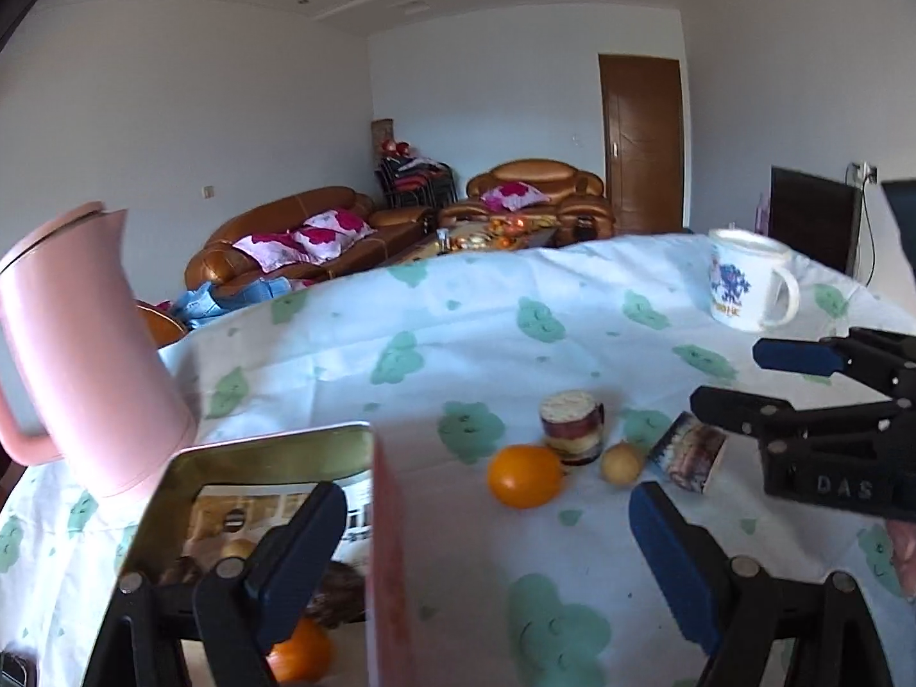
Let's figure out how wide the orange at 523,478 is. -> The orange at 523,478: about 3.9 cm.
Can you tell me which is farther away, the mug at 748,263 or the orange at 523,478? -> It would be the mug.
